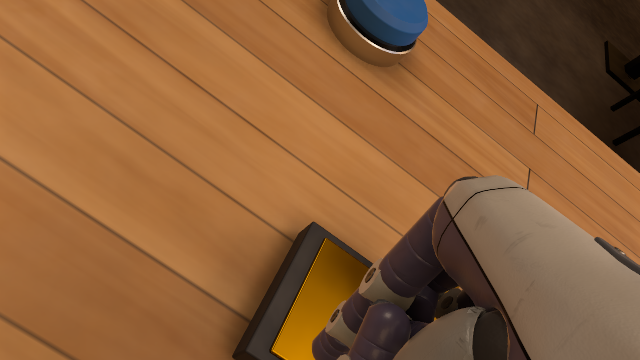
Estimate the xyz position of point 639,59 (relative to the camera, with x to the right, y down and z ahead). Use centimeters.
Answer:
(232.4, -87.7, 324.2)

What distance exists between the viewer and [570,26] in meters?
3.273

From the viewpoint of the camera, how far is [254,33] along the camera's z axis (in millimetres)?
488

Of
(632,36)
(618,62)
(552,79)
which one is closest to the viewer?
(552,79)

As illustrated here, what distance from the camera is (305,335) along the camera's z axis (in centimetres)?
32.1

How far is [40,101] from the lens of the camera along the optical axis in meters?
0.340

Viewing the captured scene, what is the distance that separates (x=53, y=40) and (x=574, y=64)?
3.302 m

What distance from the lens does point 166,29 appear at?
0.431 meters

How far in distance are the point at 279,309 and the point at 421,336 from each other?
0.236 meters

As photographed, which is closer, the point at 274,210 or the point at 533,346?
the point at 533,346

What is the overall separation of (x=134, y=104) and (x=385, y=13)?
298mm

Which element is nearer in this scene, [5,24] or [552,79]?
[5,24]

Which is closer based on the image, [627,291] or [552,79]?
[627,291]

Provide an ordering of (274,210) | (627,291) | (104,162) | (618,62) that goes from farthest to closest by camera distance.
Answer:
1. (618,62)
2. (274,210)
3. (104,162)
4. (627,291)

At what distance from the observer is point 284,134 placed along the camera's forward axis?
0.442 meters

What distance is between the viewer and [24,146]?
0.320 m

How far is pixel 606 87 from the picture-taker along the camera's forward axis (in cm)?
306.1

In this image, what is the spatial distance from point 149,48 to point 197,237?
18.8cm

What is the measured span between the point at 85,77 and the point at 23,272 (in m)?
0.166

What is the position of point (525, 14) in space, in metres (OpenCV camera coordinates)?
(1.367, -1.101, 2.964)

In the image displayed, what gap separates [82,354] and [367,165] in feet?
1.011

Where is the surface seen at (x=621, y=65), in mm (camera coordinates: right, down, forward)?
(2250, -855, 3327)

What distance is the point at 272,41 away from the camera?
0.496 metres
